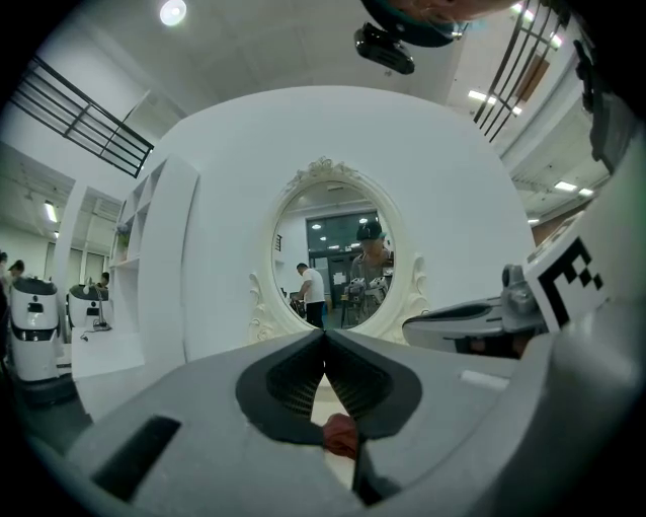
In this image, is the surface at [440, 283] over 110 centimetres away from the camera?
=> No.
If I'm looking through this camera, how far away is the surface at [383, 181]?
=> 54.2 centimetres.
What's the spatial distance between the surface at [326, 215] and the surface at [246, 193]?
=> 42.0 centimetres.
Please tell me the depth of the surface at [218, 314] as seen from the camera.
=> 58.3 centimetres.
Can you tell if the surface at [247, 255] is more than 100 centimetres away from the camera?
=> No.
How far is the surface at [383, 181] to the surface at [247, 255]?
=> 62.4 centimetres.
Based on this photo, what's the distance between the surface at [440, 283] and the surface at [231, 230]?
=> 88.1 centimetres.
